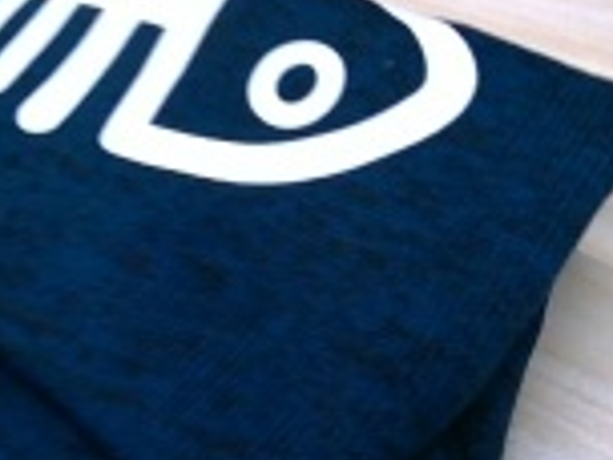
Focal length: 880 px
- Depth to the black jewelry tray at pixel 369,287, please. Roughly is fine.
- no black jewelry tray visible
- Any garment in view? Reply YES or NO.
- YES
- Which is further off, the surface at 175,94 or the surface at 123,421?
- the surface at 175,94
